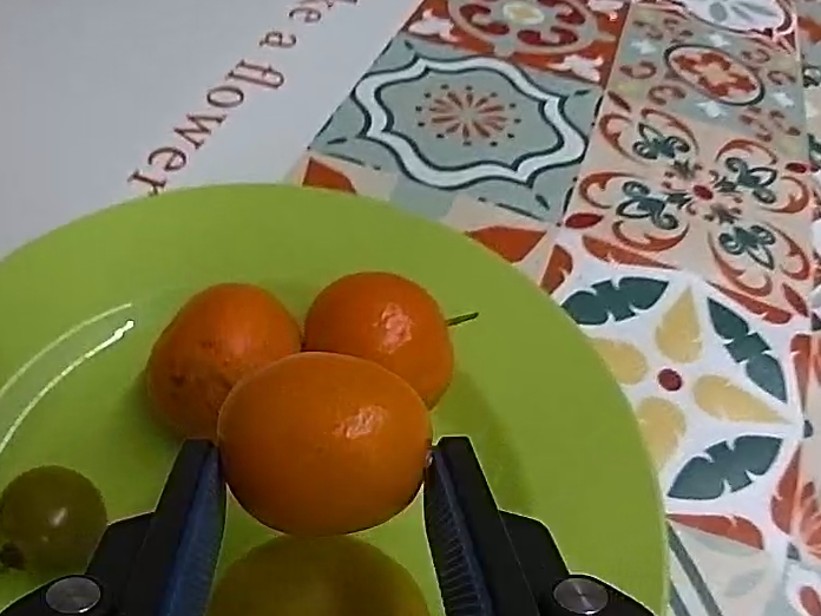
Q: the orange at (323, 438), width
No need to be exact.
A: about 3 centimeters
Q: Now determine: the orange at (323, 438) or the tangerine at (375, 315), which is farther from the camera?
A: the tangerine
